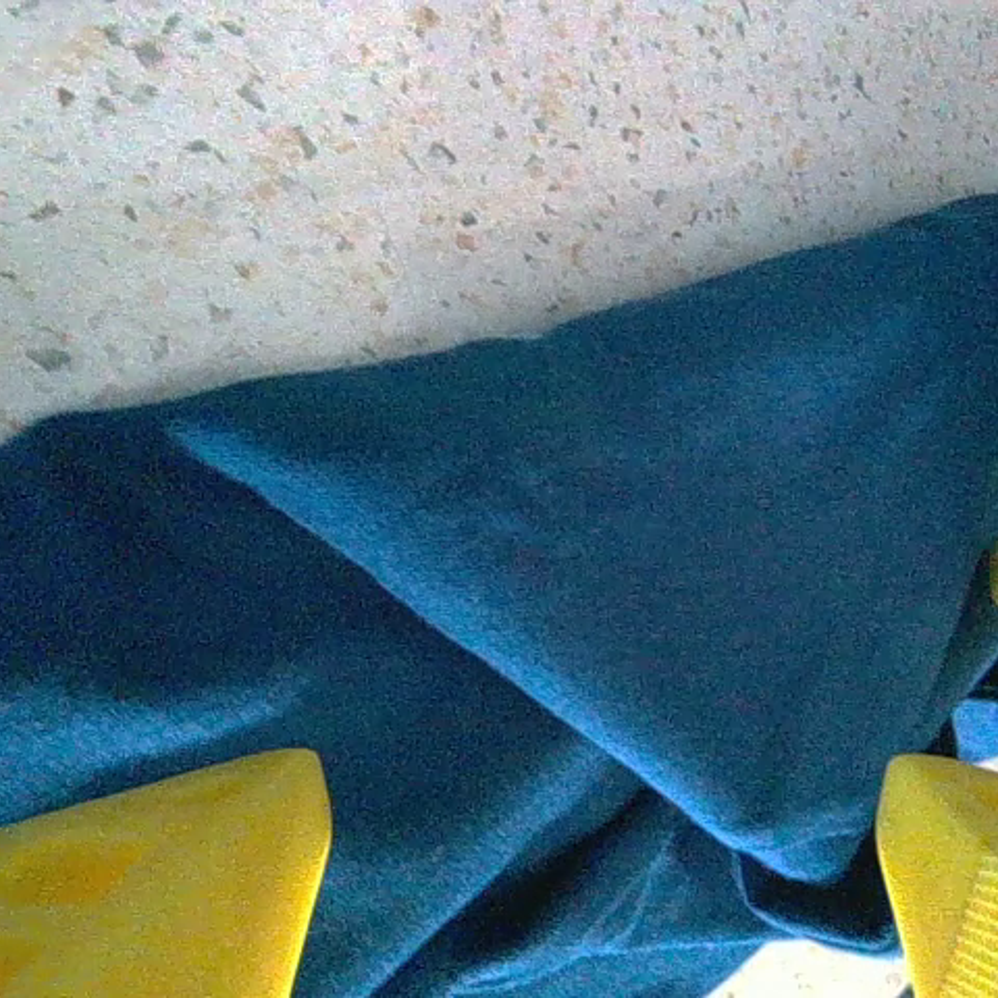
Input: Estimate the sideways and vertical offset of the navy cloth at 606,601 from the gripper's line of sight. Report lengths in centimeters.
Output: 0.0 right, 0.3 up
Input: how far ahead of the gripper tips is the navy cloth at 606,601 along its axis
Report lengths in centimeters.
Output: 3.5
